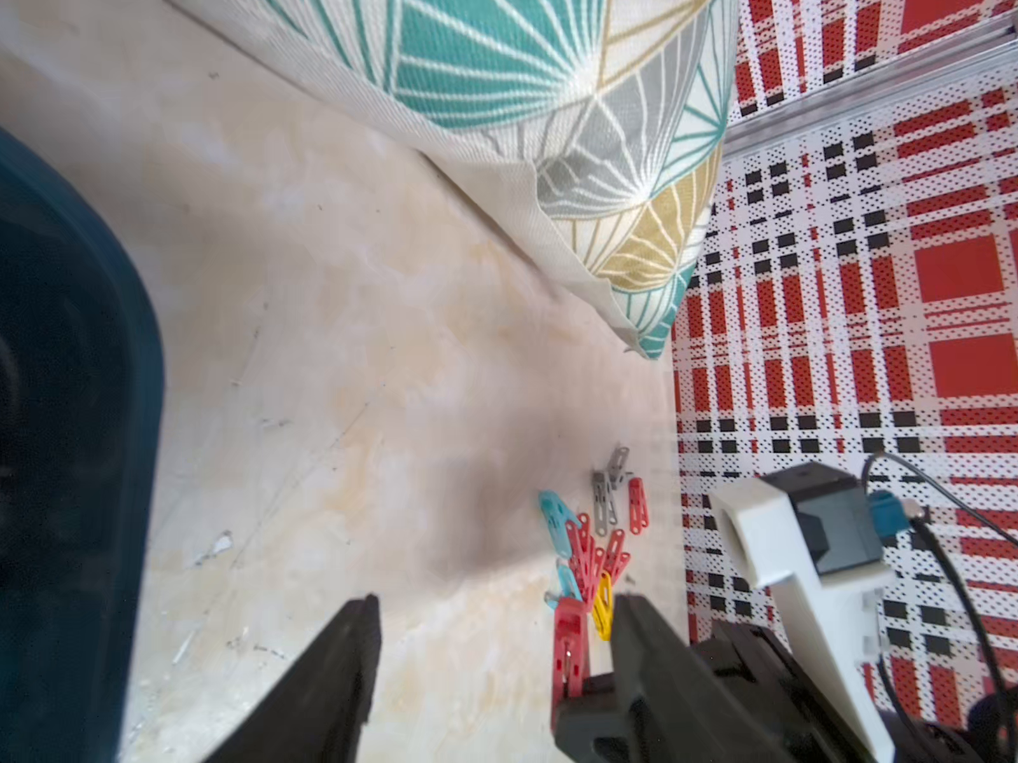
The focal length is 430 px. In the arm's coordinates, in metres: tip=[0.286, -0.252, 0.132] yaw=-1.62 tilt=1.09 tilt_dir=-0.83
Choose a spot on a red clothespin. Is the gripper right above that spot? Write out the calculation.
Red clothespin: at (637, 499)
Spot straight below the gripper: (243, 558)
Gap right in the image ≈ 0.411 m
Gap up in the image ≈ 0.003 m
Image right, in the arm's axes = (cos(yaw), sin(yaw)) = (cos(-1.62), sin(-1.62)) = (-0.049, -0.999)
Image up, in the arm's axes = (-sin(yaw), cos(yaw)) = (0.999, -0.049)
Move = gap right · image right + gap up · image up = 0.411 · (-0.049, -0.999) + 0.003 · (0.999, -0.049) = (-0.017, -0.411) m
Goal = tip + move = (0.286, -0.252) + (-0.017, -0.411) = (0.269, -0.663) m
Length of the move = √((-0.017)² + (-0.411)²) = 0.411 m
Lined up (within 0.02 m)? 0.411 ≥ 0.02, so no
